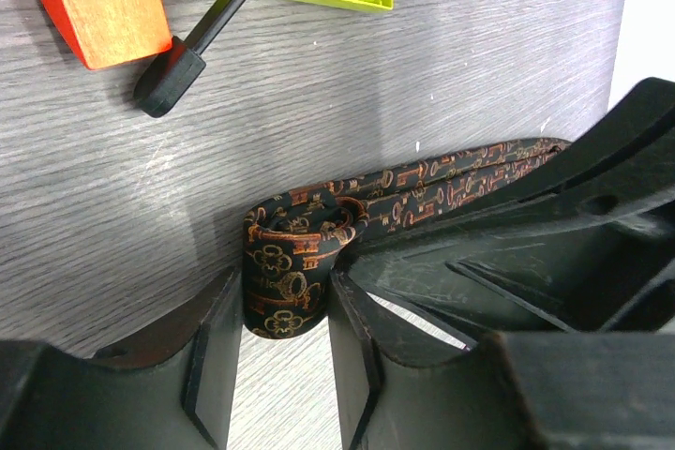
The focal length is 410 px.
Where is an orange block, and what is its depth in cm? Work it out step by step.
Location: (115, 30)
Opposite edges: (61, 34), (170, 34)
Apparent size = 170 − 61 = 109 px
Actual size ≈ 2.5 cm
Distance = focal length × actual size / apparent size = 410 × 2.5 / 109 = 9.4 cm
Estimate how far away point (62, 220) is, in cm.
10.9
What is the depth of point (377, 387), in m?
0.062
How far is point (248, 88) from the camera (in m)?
0.142
